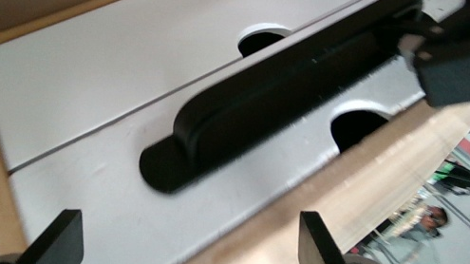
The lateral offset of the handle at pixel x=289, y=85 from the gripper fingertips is 51 mm to the right.
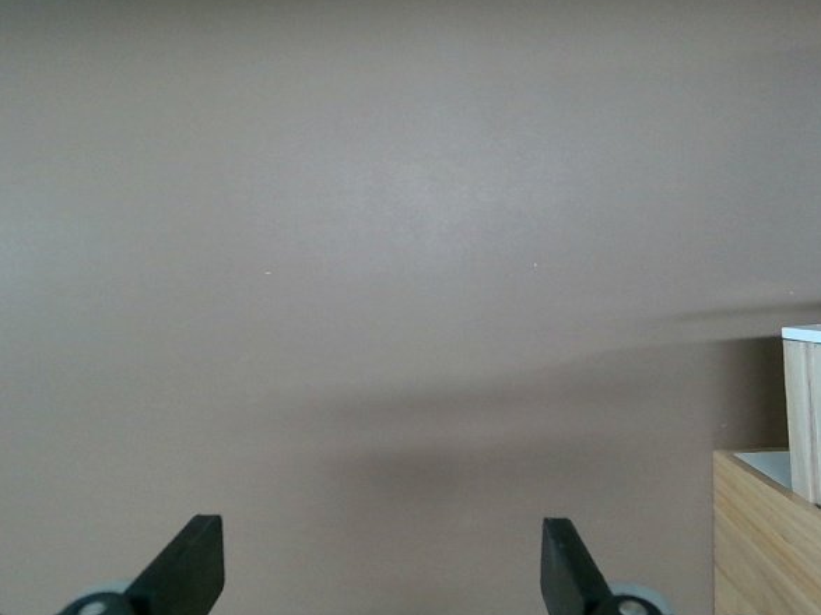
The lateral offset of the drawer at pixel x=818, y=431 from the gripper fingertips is 328 mm to the right.
